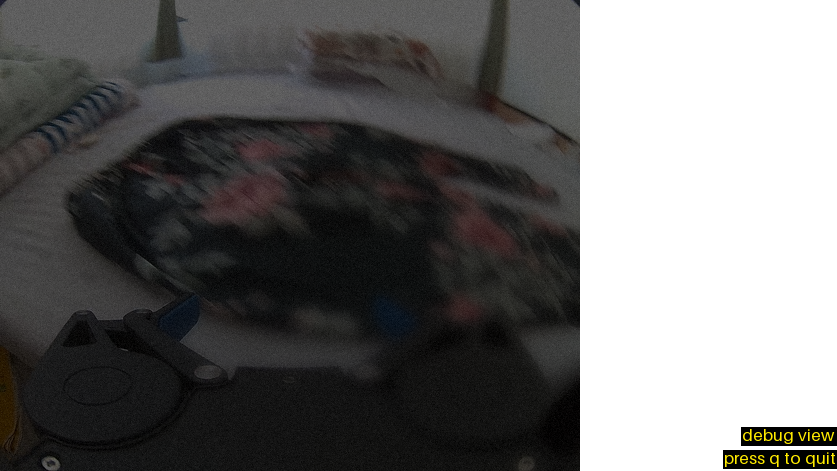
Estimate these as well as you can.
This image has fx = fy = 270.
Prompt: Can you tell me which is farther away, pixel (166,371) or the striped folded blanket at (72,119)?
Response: the striped folded blanket at (72,119)

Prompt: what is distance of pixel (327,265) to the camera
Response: 234 millimetres

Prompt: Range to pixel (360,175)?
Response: 349 millimetres

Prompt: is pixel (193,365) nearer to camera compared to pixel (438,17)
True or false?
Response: true

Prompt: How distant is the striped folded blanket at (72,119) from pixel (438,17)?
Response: 2009 millimetres

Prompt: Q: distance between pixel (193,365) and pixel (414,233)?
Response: 271 millimetres

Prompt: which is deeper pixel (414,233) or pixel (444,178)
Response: pixel (444,178)

